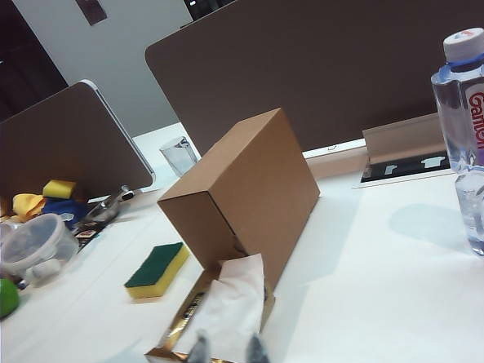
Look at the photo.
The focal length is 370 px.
hand lateral shift for the bottle (mm; count right as positive) = +194
the tissue pack left/right of gripper = left
the box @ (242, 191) fingertip range (mm) = 379
